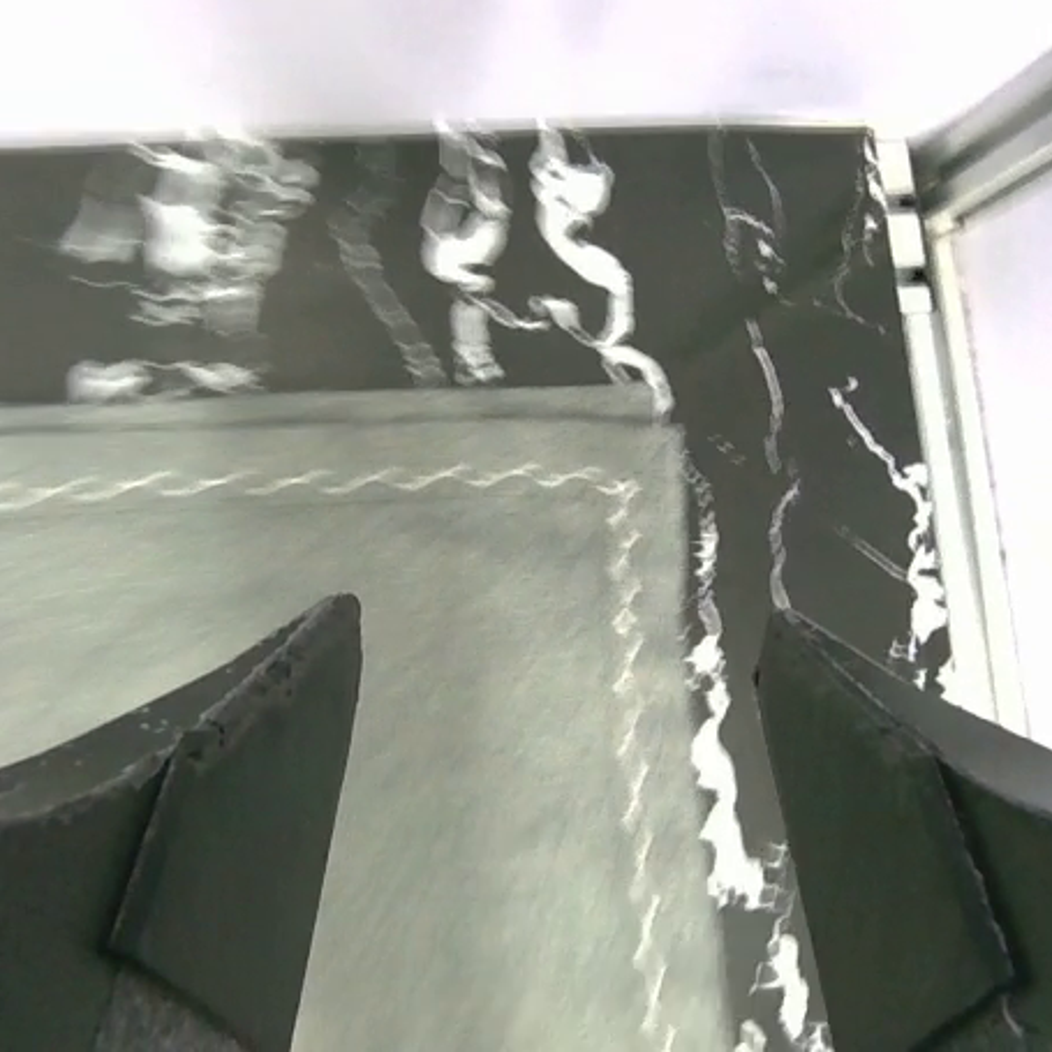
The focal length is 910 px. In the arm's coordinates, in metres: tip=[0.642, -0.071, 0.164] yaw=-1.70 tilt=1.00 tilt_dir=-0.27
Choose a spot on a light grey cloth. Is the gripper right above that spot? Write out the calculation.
Light grey cloth: at (8, 560)
Going straight down, the gripper lands at: (454, 619)
Offset right in the image: about -0.133 m
Offset up in the image: about 0.018 m
Image right, in the arm's axes = (cos(yaw), sin(yaw)) = (cos(-1.70), sin(-1.70)) = (-0.129, -0.992)
Image up, in the arm's axes = (-sin(yaw), cos(yaw)) = (0.992, -0.129)
Move = offset right * image right + offset up * image up = -0.133 * (-0.129, -0.992) + 0.018 * (0.992, -0.129) = (0.035, 0.130) m
New position = tip + move = (0.642, -0.071) + (0.035, 0.130) = (0.677, 0.059) m
Distance to move = sqrt(0.035^2 + 0.130^2) = 0.135 m
Lined up (within 0.02 m)? 0.135 >= 0.02, so no
